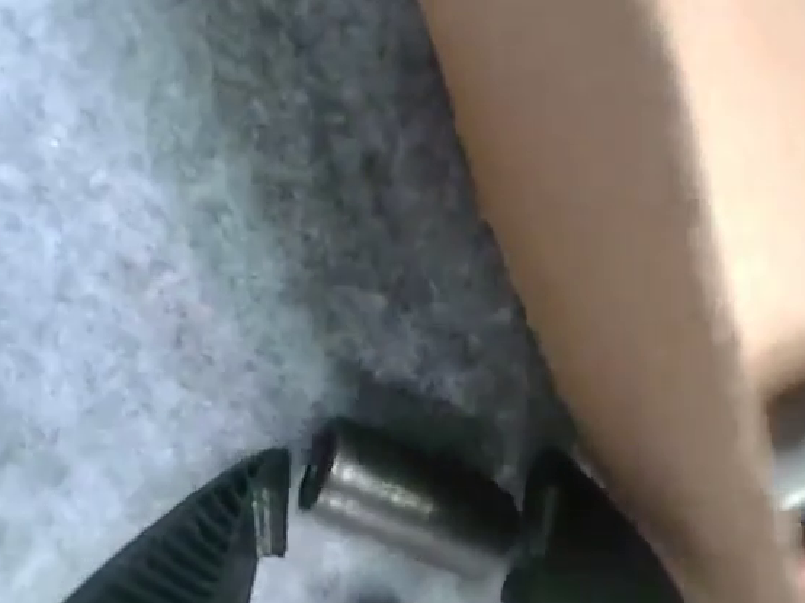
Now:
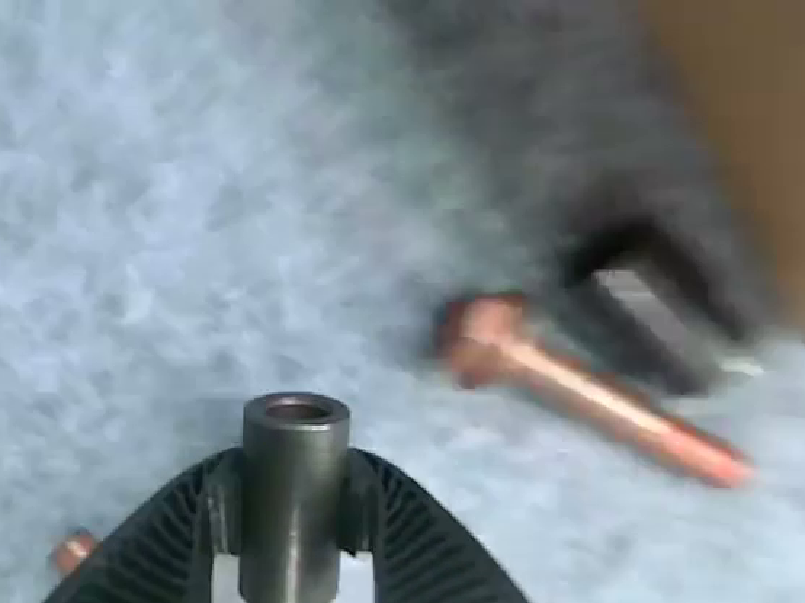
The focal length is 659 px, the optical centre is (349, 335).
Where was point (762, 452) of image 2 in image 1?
out of view
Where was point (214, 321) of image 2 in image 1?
hidden
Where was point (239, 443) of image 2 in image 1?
out of view
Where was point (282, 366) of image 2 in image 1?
out of view
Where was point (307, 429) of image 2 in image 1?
out of view
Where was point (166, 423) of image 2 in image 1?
out of view
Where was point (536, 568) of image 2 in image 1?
out of view
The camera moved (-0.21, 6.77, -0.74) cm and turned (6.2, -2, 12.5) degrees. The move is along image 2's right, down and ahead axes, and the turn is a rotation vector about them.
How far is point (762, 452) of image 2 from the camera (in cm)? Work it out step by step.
In image 1: out of view, so can't triangulate
Depth ≈ 14.1 cm
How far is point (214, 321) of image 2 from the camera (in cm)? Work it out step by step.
In image 1: hidden, so can't triangulate
Depth ≈ 12.9 cm
